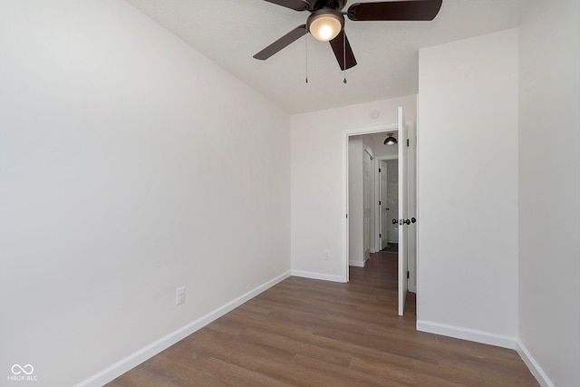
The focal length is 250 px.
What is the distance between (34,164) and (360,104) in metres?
3.37

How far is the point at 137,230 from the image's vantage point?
1.79m

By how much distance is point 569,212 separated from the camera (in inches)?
52.4

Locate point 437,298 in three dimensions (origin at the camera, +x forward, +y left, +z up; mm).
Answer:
(2215, -1283, -916)

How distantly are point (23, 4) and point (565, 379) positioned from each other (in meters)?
3.40

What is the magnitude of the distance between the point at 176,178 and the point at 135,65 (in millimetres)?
851

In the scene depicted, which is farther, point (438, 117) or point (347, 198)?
point (347, 198)

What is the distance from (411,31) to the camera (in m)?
2.02

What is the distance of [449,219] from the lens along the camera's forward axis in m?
2.16

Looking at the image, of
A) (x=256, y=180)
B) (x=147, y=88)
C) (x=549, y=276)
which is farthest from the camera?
(x=256, y=180)

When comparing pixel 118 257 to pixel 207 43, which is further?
pixel 207 43

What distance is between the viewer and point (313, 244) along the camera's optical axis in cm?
380

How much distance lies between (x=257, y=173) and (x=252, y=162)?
6.5 inches

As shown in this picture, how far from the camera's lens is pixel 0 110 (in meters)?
1.20

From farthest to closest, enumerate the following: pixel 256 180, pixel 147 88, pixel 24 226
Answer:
1. pixel 256 180
2. pixel 147 88
3. pixel 24 226

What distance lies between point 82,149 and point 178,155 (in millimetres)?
689

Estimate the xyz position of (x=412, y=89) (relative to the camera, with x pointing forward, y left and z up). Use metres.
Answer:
(3.05, -1.47, 1.25)

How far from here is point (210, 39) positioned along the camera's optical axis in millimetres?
2131

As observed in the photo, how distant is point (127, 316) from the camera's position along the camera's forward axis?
5.65ft

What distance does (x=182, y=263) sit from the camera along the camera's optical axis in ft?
7.00

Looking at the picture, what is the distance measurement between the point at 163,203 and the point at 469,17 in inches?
106

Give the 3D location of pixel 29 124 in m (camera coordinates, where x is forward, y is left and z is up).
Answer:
(1.29, 1.32, 0.35)

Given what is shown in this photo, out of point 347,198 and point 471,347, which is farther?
point 347,198
